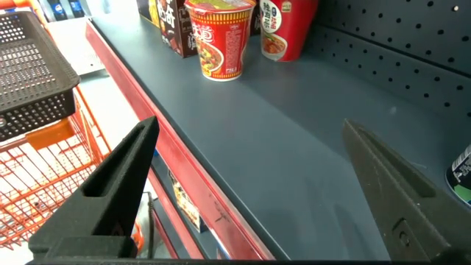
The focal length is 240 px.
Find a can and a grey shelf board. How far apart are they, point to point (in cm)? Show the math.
Can: pixel (287, 15), depth ≈ 39.2 cm
Grey shelf board: pixel (257, 124), depth ≈ 31.6 cm
Offset across the image ≈ 19.0 cm
Depth offset = 39.2 − 31.6 = 7.6 cm
Distance = √(offset across the image² + depth offset²) = √(19.0² + 7.6²) = 20.5 cm
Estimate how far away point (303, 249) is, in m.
0.21
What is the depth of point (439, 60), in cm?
32.5
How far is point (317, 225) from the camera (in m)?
0.22
